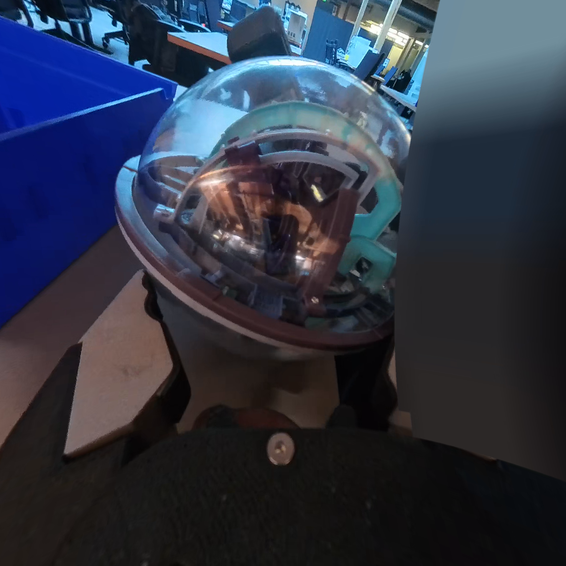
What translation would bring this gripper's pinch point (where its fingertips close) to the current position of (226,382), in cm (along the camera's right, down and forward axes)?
(-3.9, 8.4, 1.4)

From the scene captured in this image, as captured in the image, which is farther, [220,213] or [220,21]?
[220,21]

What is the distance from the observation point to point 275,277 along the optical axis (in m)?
0.08

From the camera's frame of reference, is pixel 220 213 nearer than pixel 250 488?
No

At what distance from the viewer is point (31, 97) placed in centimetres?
26.3

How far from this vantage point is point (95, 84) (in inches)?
9.89

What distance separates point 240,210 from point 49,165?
14.1 cm

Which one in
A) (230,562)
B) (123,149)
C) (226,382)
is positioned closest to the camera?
(230,562)

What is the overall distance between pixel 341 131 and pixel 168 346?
3.97 inches

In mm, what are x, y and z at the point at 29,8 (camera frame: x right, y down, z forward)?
(-2698, -2927, 2529)

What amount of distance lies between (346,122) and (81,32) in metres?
4.99

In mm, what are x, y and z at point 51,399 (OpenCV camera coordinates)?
(-61, 31, 62)

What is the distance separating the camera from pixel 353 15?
16.248 ft

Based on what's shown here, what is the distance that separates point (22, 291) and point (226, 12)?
6.49 metres

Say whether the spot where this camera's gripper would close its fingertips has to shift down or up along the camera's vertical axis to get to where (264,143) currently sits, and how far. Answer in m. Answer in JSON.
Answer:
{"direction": "up", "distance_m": 0.037}

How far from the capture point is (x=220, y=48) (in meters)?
1.40

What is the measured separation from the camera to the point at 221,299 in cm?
7.9

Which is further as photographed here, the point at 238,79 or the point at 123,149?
the point at 123,149

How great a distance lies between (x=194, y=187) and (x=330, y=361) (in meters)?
0.17

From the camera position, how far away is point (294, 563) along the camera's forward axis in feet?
0.12

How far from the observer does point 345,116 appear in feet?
0.31

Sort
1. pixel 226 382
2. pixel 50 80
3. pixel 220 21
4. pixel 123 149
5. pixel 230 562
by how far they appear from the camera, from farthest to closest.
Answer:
pixel 220 21
pixel 50 80
pixel 123 149
pixel 226 382
pixel 230 562

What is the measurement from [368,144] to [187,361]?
0.17 meters

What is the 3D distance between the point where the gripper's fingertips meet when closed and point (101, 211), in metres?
0.17

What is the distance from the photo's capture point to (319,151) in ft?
0.29

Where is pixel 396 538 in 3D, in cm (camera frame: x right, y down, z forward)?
(1.9, 4.2, 3.9)

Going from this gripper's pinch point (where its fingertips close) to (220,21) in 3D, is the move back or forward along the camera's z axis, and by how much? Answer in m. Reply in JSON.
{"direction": "forward", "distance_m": 1.895}
